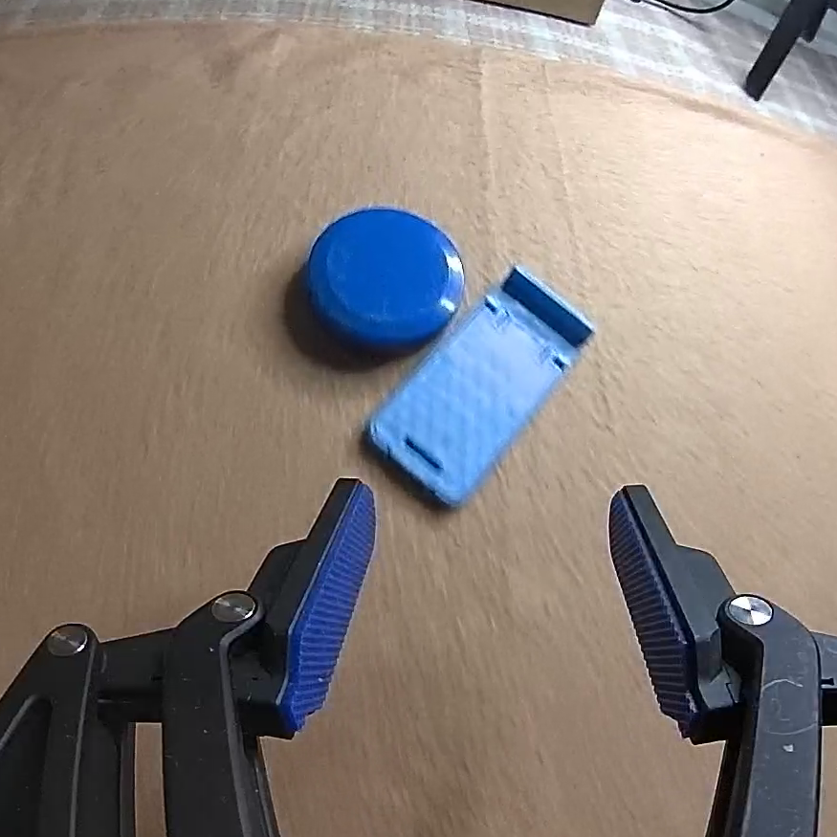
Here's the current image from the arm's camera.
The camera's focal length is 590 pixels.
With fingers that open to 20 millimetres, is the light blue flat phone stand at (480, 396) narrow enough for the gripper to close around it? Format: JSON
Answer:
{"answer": false}
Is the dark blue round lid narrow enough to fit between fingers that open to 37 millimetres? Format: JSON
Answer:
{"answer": false}
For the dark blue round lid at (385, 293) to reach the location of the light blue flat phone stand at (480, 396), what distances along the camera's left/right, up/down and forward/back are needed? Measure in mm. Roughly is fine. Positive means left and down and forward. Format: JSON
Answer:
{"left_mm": -28, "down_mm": 30, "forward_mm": 4}
